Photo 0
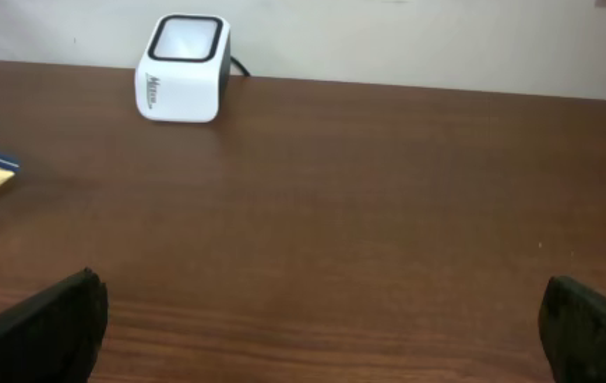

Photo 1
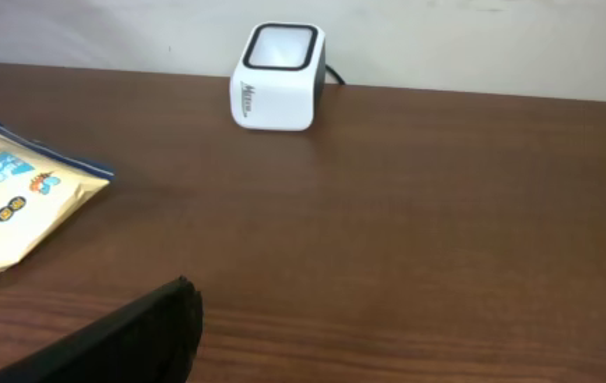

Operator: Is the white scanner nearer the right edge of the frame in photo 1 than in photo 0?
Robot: Yes
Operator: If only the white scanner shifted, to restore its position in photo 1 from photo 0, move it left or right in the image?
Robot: Right
